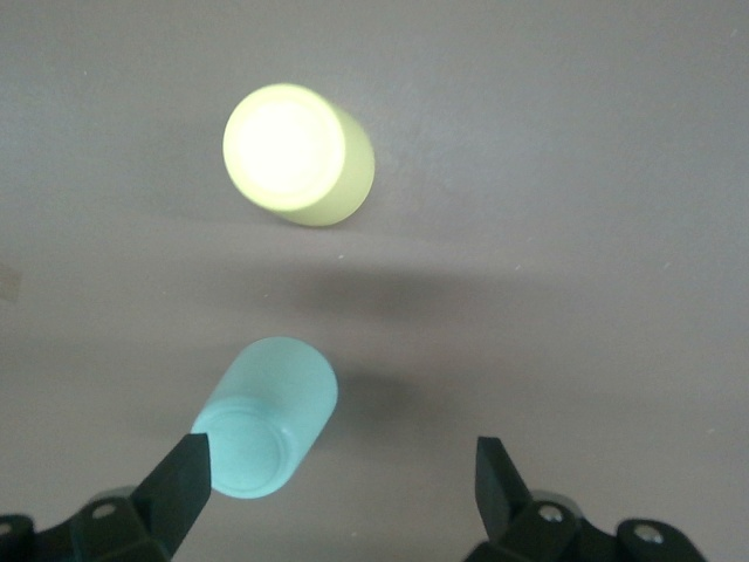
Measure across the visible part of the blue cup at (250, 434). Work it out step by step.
Actual span ~ 10.2 cm
Opposite edges: (215, 488), (310, 346)
Span in the image = sqrt((310 - 215)**2 + (488 - 346)**2) = 171 px
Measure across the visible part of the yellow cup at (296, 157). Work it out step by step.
Actual span ~ 5.6 cm
Opposite edges: (264, 208), (332, 103)
Span in the image = sqrt((332 - 264)**2 + (208 - 103)**2) = 125 px
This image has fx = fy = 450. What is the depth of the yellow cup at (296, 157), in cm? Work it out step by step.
Depth = focal length * actual span / span in the image = 450 * 5.6 / 125 = 20.2 cm
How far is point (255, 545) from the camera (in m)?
0.326
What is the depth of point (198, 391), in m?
0.310
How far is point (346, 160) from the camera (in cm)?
21.2
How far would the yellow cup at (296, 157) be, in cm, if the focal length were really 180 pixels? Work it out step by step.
Depth = focal length * actual span / span in the image = 180 * 5.6 / 125 = 8.1 cm
